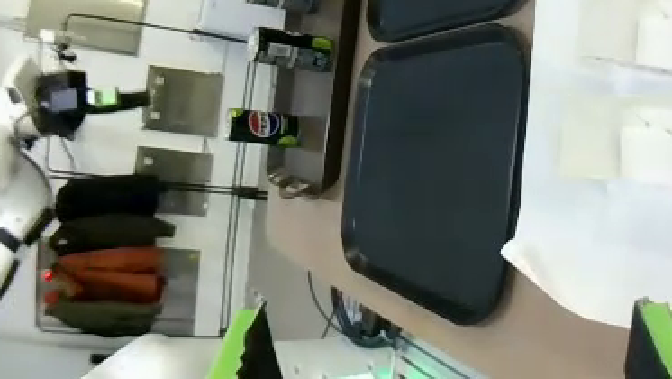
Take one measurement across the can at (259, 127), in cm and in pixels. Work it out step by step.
Physical size ≈ 10.6 cm
Opposite edges: (231, 124), (297, 132)
Apparent size = √((297 − 231)² + (132 − 124)²) = 66 px
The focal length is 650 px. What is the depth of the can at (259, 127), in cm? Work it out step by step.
Distance = focal length × physical size / apparent size = 650 × 10.6 / 66 = 104.4 cm
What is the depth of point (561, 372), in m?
0.46
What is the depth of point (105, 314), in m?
3.54
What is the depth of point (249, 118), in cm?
97.0
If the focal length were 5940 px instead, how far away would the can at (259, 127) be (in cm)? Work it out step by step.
Distance = focal length × physical size / apparent size = 5940 × 10.6 / 66 = 954.0 cm
